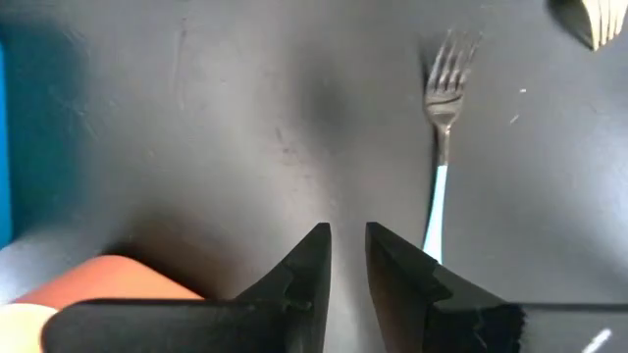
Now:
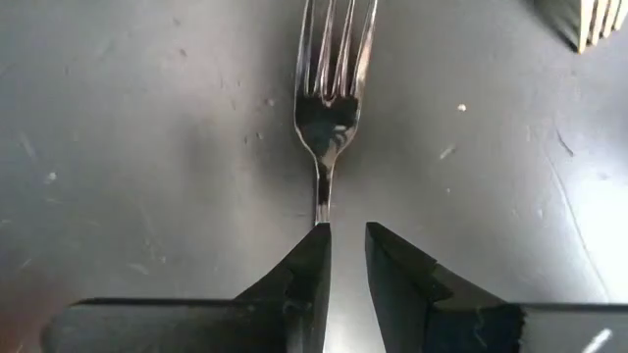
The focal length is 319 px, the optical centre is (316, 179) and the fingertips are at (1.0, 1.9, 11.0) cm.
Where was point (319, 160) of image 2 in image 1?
[439, 129]
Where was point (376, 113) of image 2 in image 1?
[471, 95]
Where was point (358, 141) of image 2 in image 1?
[462, 113]
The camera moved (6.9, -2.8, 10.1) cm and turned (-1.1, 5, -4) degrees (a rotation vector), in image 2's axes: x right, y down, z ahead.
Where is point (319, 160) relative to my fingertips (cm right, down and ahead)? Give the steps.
Match in image 1: (439, 129)
Lens distortion: small
With the camera's turn undone = (439, 129) rotated by (1.1, -5, 4) degrees = (412, 132)
Disparity in x = 412 - 319 = 93 px
Pixels from centre = 412 - 316 = 96 px
Depth = (focal length * move right - pixels from centre * move ahead) / disparity = (319 * 6.9 - 96 * 10.1) / 93 = (2201.1 - 969.6) / 93 = 1231.5 / 93 = 13.2 cm
Right of the camera = (x - centre x) * depth / focal length = (319 - 316) * 13.2 / 319 = 0.1 cm
Down from the camera = (y - centre y) * depth / focal length = (160 - 179) * 13.2 / 319 = -0.8 cm
Offset = (right, down, depth) - fingertips = (0.1, -0.8, 13.2) - (1.0, 1.9, 11.0) = (-0.9, -2.7, 2.2) cm
Between the fingers? no
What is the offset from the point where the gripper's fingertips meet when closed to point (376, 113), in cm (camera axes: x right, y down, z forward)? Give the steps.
Match in image 1: (471, 95)
Lens distortion: small
With the camera's turn undone = (471, 95) rotated by (1.1, -5, 4) degrees = (444, 101)
Disparity in x = 444 - 376 = 68 px
Pixels from centre = 444 - 316 = 128 px
Depth = (focal length * move right - pixels from centre * move ahead) / disparity = (319 * 6.9 - 128 * 10.1) / 68 = (2201.1 - 1292.8) / 68 = 908.3 / 68 = 13.4 cm
Right of the camera = (x - centre x) * depth / focal length = (376 - 316) * 13.4 / 319 = 2.5 cm
Down from the camera = (y - centre y) * depth / focal length = (113 - 179) * 13.4 / 319 = -2.8 cm
Offset = (right, down, depth) - fingertips = (2.5, -2.8, 13.4) - (1.0, 1.9, 11.0) = (1.5, -4.7, 2.4) cm
Between the fingers? no
